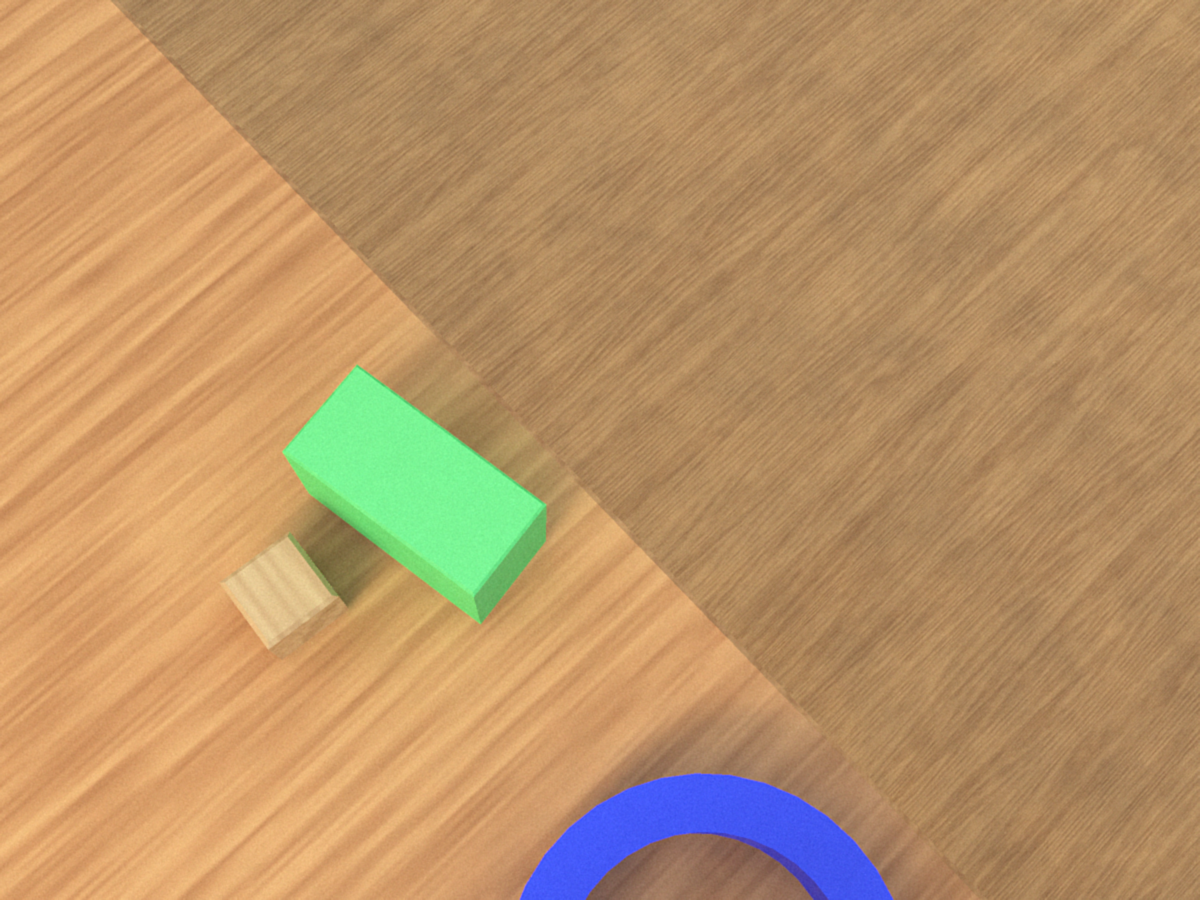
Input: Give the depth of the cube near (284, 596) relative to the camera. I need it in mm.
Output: 376
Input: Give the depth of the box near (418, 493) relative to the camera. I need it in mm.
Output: 362
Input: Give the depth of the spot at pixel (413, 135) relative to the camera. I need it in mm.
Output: 1139
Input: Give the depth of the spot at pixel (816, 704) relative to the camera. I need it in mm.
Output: 1023
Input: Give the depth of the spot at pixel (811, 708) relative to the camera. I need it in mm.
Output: 1022
